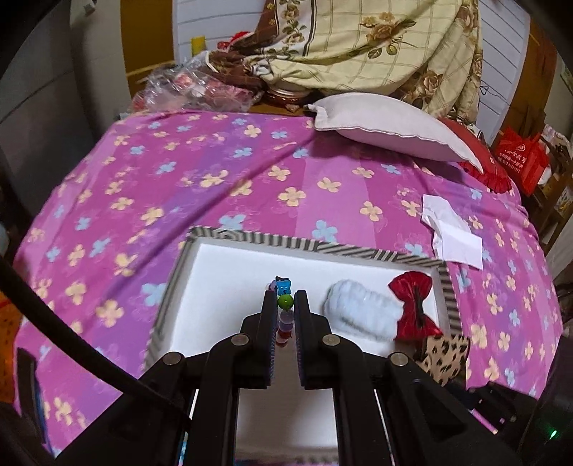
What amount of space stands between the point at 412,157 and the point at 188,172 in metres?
0.51

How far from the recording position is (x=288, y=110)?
647 mm

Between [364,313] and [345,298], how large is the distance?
0.079ft

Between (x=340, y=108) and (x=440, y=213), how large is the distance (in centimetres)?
27.3

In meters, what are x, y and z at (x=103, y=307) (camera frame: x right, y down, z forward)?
(-0.233, 0.085, 0.199)

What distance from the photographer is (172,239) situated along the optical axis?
26.8 centimetres

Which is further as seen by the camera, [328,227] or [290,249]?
[328,227]

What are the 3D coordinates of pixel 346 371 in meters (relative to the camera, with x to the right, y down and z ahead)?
(0.019, 0.042, 0.061)

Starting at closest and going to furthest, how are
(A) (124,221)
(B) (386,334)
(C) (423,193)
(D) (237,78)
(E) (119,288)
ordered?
(B) (386,334) → (E) (119,288) → (A) (124,221) → (C) (423,193) → (D) (237,78)

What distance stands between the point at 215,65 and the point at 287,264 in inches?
29.15

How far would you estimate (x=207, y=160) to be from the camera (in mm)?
385

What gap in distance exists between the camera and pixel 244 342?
0.08 m

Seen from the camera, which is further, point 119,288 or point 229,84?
point 229,84

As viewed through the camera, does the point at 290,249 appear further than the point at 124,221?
No

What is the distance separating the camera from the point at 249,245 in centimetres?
26.1

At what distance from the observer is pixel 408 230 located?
32.0 cm

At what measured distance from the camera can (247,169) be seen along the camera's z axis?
0.34 meters

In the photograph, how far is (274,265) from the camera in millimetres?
261

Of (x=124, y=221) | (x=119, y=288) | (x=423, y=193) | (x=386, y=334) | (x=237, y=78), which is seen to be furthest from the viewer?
(x=237, y=78)

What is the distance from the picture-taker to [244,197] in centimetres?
33.1

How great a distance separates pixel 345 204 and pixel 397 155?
25.5 centimetres

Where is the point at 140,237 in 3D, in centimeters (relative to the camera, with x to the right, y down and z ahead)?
(-19.7, -0.4, 25.0)

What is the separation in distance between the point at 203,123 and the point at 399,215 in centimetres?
50.4
